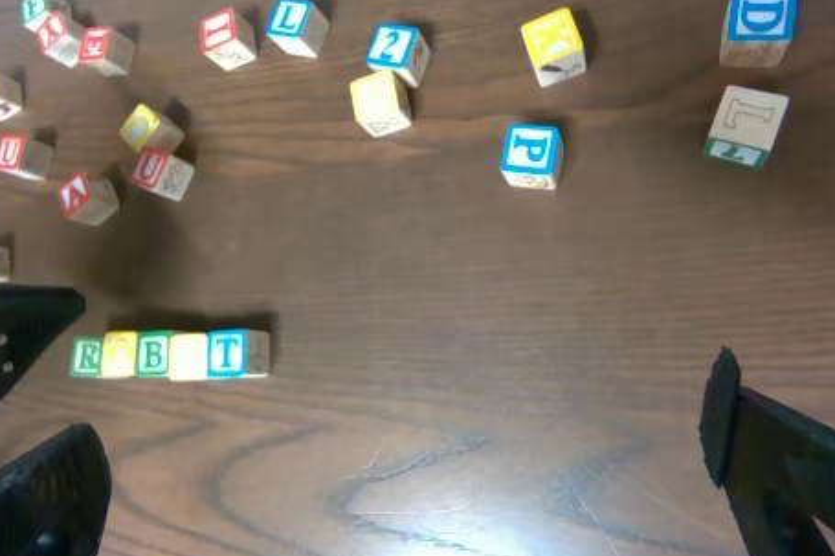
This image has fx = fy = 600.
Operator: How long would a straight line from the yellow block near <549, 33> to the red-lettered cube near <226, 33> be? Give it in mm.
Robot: 237
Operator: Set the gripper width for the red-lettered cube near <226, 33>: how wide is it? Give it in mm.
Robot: 42
